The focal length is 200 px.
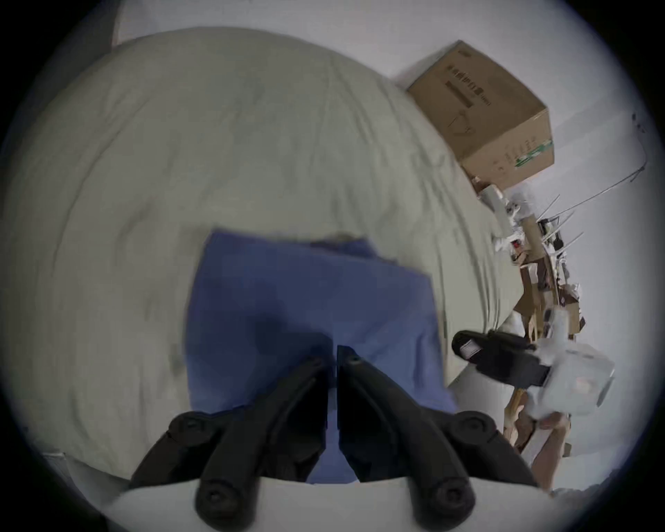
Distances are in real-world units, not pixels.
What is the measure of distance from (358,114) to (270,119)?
20.7 cm

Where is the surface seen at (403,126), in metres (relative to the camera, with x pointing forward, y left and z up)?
(0.413, -0.187, 0.371)

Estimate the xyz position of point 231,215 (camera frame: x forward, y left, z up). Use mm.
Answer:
(150, 86, 44)

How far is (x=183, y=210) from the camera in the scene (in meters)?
0.13

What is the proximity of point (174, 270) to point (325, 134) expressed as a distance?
255mm

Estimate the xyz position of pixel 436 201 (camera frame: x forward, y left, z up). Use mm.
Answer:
(336, -202, 127)

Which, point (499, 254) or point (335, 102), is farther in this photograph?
point (499, 254)

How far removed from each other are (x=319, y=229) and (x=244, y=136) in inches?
5.59

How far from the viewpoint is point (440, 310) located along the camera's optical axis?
0.25 meters

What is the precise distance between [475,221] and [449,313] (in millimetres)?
349

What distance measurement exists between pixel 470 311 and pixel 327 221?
11.85 inches

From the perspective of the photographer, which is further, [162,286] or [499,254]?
[499,254]

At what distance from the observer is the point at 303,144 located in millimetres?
214

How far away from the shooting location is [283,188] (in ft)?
0.60

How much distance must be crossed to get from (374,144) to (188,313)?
352mm

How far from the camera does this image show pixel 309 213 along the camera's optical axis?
188 mm

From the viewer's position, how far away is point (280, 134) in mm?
202

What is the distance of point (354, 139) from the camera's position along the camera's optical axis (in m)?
0.27

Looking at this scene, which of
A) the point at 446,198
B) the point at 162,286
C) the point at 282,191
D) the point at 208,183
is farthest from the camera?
the point at 446,198

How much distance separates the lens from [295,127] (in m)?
0.22

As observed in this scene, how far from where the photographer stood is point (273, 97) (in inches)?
8.64

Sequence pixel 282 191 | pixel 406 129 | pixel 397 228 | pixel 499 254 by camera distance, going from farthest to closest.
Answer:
1. pixel 499 254
2. pixel 406 129
3. pixel 397 228
4. pixel 282 191

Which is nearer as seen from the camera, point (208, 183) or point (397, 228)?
point (208, 183)
